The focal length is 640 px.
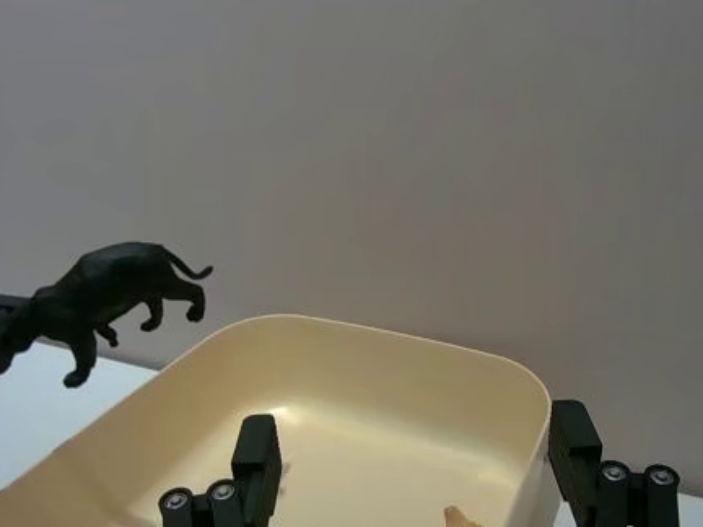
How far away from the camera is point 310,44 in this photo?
360mm

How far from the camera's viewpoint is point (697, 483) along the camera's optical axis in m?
0.372

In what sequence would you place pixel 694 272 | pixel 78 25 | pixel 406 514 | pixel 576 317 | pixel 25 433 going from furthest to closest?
pixel 25 433 > pixel 78 25 > pixel 406 514 > pixel 576 317 > pixel 694 272

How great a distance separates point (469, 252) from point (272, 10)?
0.571ft

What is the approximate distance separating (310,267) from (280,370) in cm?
9.0

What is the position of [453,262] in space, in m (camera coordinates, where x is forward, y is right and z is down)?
(0.383, 0.062, 0.000)

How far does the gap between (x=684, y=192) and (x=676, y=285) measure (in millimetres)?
52

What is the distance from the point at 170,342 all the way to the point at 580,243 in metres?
0.371

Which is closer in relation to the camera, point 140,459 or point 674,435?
point 674,435

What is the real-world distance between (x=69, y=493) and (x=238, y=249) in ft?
0.621

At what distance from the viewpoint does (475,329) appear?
0.399 m

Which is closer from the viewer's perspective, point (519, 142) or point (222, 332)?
point (519, 142)

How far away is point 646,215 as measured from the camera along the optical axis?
0.312 meters

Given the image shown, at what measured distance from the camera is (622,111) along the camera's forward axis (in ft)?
0.967

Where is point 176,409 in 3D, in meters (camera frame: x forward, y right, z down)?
(0.434, -0.116, 0.098)

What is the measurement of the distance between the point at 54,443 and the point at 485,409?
1.155ft

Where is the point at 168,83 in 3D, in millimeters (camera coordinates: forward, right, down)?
(423, -116, -114)

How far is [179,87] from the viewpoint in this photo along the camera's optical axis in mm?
419

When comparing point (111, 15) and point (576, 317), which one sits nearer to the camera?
point (576, 317)

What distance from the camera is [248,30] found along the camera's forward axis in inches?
14.74

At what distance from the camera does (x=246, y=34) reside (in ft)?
1.236

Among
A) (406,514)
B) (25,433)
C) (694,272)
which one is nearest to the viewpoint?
(694,272)

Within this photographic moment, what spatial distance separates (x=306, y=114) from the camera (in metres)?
0.383
